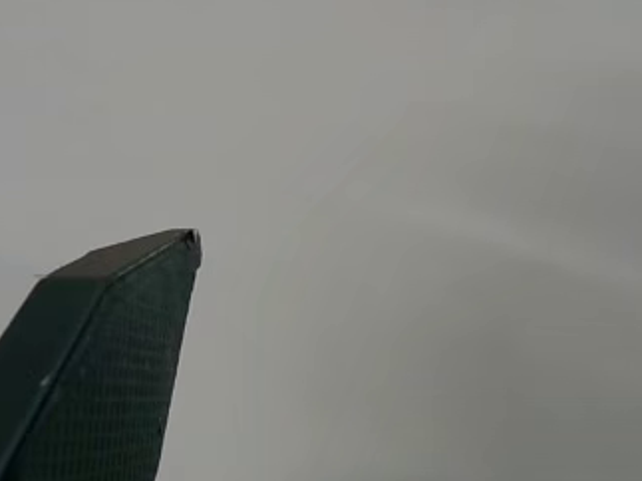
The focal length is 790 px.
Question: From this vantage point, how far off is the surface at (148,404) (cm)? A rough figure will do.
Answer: It's roughly 9 cm from the lens.

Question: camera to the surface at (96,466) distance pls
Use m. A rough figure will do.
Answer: It's about 0.07 m away.

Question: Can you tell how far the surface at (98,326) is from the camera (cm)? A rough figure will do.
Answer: Roughly 7 cm from the viewpoint.

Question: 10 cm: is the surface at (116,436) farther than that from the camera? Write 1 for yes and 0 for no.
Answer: 0

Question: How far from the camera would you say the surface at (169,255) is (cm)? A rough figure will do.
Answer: Around 9 cm.

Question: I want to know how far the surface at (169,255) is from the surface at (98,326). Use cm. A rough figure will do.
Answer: roughly 2 cm

